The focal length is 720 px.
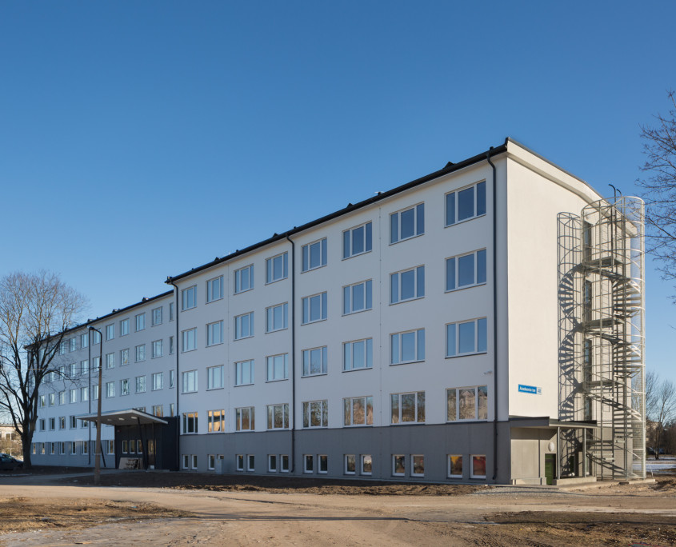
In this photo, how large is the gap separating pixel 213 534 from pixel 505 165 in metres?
20.9

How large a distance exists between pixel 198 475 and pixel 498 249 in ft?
76.3

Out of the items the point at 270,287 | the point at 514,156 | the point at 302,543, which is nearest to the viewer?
the point at 302,543

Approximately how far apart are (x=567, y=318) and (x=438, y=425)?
7961mm

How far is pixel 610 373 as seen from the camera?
34656mm

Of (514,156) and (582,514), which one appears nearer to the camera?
(582,514)

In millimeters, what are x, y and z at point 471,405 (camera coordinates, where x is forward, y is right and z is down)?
(30484, 5677, 5592)

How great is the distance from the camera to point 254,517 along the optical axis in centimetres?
1848

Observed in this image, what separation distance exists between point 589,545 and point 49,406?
248 feet

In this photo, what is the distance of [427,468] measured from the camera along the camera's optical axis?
31703 mm

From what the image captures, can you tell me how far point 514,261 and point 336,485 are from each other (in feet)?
39.8

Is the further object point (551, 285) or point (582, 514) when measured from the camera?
point (551, 285)

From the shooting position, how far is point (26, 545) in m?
13.4

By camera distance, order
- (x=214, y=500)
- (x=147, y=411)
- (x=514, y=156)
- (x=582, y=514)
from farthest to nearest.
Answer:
(x=147, y=411) > (x=514, y=156) > (x=214, y=500) > (x=582, y=514)

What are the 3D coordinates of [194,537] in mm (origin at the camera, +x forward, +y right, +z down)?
(14227, -2840, 5243)

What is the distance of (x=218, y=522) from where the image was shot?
56.4ft

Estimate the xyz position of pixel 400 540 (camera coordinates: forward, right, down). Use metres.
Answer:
(13.73, 1.19, 5.11)

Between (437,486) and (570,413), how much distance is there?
27.1 feet

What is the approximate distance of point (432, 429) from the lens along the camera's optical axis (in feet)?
105

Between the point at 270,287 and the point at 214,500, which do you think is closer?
the point at 214,500

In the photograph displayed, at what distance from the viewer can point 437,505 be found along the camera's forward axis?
20875 millimetres

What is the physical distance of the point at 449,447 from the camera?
31016 millimetres

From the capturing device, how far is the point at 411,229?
34.6 meters
